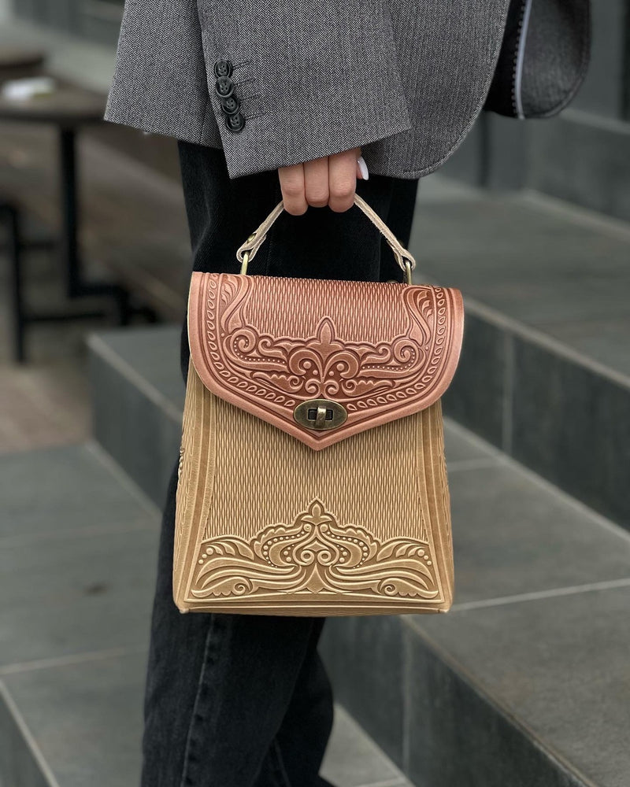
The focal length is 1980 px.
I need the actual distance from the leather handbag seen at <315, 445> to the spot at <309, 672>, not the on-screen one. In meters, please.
They're about 0.314 meters apart.
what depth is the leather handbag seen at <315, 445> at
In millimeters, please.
I'd estimate 1607 millimeters.
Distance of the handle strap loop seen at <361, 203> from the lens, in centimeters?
158.6 centimeters, roughly.
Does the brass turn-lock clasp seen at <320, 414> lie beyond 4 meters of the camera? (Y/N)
N
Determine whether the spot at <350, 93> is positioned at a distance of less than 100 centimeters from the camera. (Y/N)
N
